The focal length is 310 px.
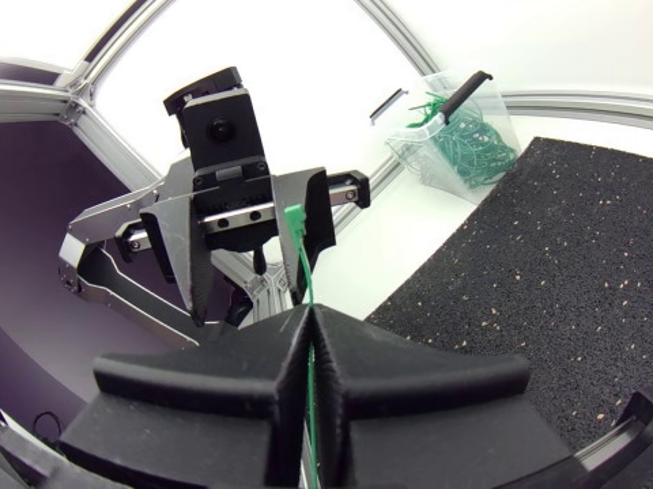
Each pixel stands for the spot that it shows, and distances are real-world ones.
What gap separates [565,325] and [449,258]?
0.213 metres

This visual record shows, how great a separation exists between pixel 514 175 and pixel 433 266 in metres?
0.203

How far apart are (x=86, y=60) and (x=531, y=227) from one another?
968mm

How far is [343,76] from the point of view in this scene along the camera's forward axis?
2.292 feet

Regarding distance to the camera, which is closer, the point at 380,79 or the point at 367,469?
the point at 367,469

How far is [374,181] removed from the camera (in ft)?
2.531

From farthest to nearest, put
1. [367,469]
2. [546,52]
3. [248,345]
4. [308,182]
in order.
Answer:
[546,52] > [308,182] > [248,345] > [367,469]

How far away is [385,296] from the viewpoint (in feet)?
1.616

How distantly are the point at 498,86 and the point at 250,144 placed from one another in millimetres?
665

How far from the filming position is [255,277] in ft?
2.577

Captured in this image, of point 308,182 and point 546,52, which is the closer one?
point 308,182

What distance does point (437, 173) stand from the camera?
1.658 ft

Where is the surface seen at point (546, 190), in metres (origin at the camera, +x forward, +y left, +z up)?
(0.352, -0.311, 0.071)

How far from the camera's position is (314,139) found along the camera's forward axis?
744 millimetres

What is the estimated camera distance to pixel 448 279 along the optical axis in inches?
15.97

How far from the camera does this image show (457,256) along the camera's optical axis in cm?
41.7

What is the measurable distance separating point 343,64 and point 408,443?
812mm

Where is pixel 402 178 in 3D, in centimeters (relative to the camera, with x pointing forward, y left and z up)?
(73.7, -18.7, 16.1)

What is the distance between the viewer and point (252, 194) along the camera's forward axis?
18.0cm

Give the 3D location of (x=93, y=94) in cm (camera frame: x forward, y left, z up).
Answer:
(56.0, 60.4, 38.3)

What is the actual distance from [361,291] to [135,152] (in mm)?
626

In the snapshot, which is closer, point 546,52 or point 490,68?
point 546,52

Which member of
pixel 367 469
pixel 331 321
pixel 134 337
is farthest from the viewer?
pixel 134 337
